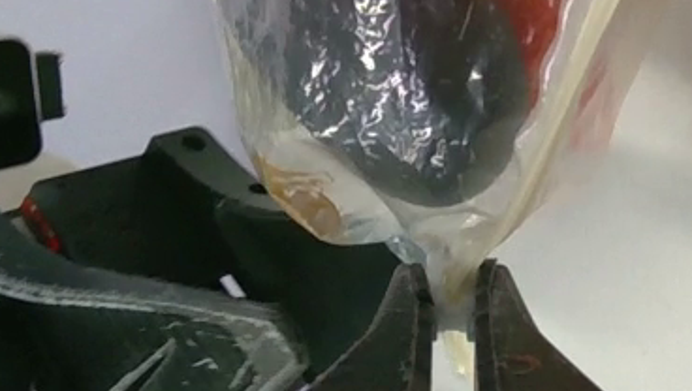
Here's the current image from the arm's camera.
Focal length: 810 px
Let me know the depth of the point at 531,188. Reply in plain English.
The distance between the lens and the point at 531,188 is 125 mm.
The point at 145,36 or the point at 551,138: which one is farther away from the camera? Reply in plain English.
Comparing the point at 551,138 and the point at 145,36, the more distant object is the point at 145,36.
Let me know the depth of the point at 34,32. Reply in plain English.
Relative to the camera, the point at 34,32 sits at a depth of 723 mm.
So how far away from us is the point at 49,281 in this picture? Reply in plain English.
The point at 49,281 has a depth from the camera of 204 mm.
